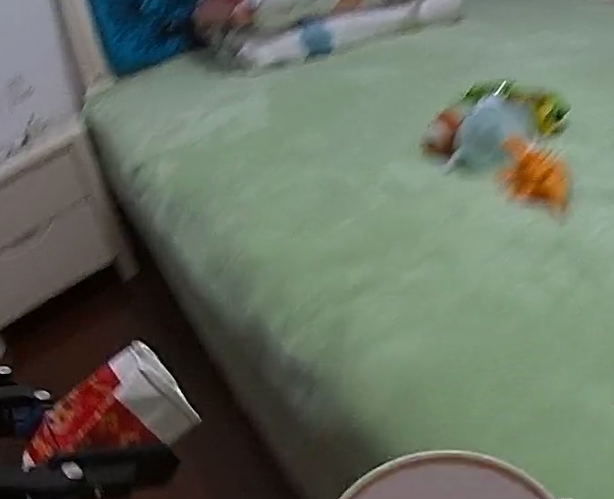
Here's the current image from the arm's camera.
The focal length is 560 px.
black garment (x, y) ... no black garment in this image
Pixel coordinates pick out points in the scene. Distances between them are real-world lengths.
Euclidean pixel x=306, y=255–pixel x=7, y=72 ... 1.67 m
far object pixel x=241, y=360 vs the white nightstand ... the white nightstand
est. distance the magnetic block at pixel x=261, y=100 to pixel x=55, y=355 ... not in the image
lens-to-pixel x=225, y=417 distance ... 1.03 m
